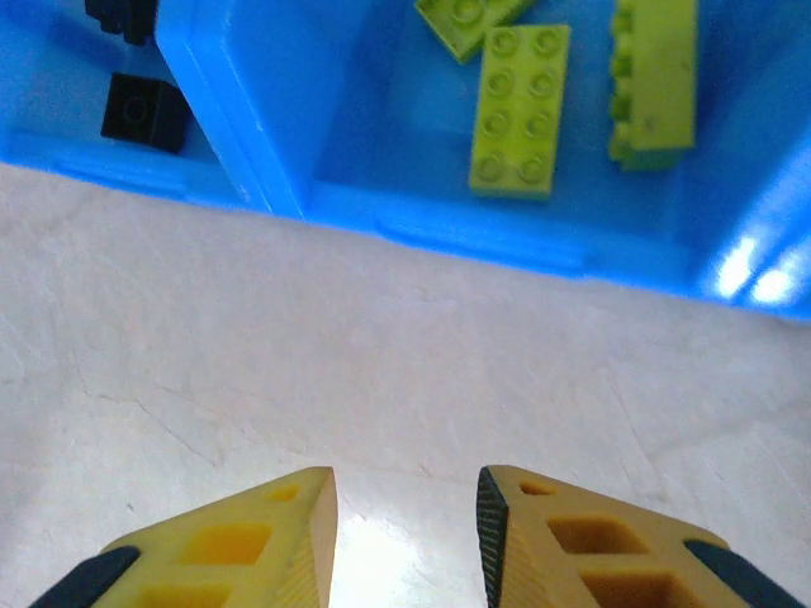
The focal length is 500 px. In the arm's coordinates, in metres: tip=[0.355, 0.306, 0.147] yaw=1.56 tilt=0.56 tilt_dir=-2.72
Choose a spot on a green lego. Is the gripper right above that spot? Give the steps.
Green lego: pixel (525, 62)
Spot straight below the gripper: (482, 396)
Offset right in the image ≈ 0.023 m
Offset up in the image ≈ 0.132 m
Image right, in the arm's axes = (cos(yaw), sin(yaw)) = (cos(1.56), sin(1.56)) = (0.011, 1.000)
Image up, in the arm's axes = (-sin(yaw), cos(yaw)) = (-1.000, 0.011)
Move = offset right × image right + offset up × image up = 0.023 × (0.011, 1.000) + 0.132 × (-1.000, 0.011) = (-0.132, 0.024) m
New position = tip + move = (0.355, 0.306) + (-0.132, 0.024) = (0.223, 0.330) m
Distance to move = √((-0.132)² + 0.024²) = 0.134 m
Lined up (within 0.02 m)? 0.134 ≥ 0.02, so no
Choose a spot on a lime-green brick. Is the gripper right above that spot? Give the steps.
Lime-green brick: pixel (654, 32)
Spot straight below the gripper: (482, 396)
Offset right in the image ≈ 0.066 m
Offset up in the image ≈ 0.130 m
Image right, in the arm's axes = (cos(yaw), sin(yaw)) = (cos(1.56), sin(1.56)) = (0.011, 1.000)
Image up, in the arm's axes = (-sin(yaw), cos(yaw)) = (-1.000, 0.011)
Move = offset right × image right + offset up × image up = 0.066 × (0.011, 1.000) + 0.130 × (-1.000, 0.011) = (-0.129, 0.067) m
New position = tip + move = (0.355, 0.306) + (-0.129, 0.067) = (0.226, 0.373) m
Distance to move = √((-0.129)² + 0.067²) = 0.145 m
Lined up (within 0.02 m)? 0.145 ≥ 0.02, so no
